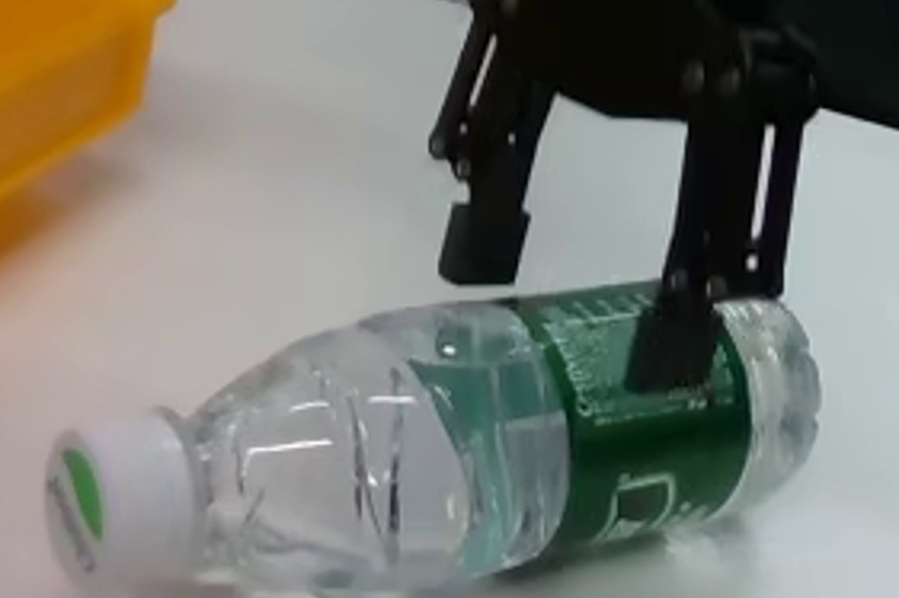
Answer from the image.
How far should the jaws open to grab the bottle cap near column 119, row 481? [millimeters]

29 mm

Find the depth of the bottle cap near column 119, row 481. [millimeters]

367 mm

